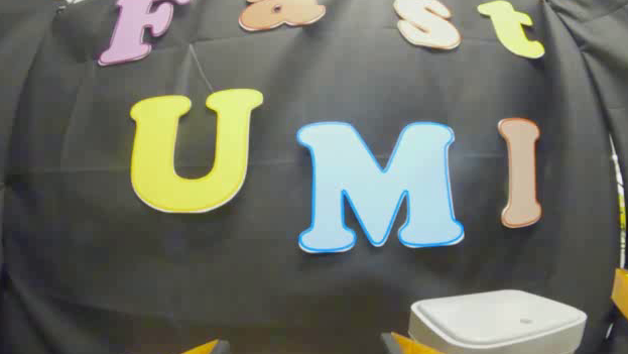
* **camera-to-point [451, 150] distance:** 688mm
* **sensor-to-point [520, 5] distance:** 752mm
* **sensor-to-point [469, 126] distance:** 708mm
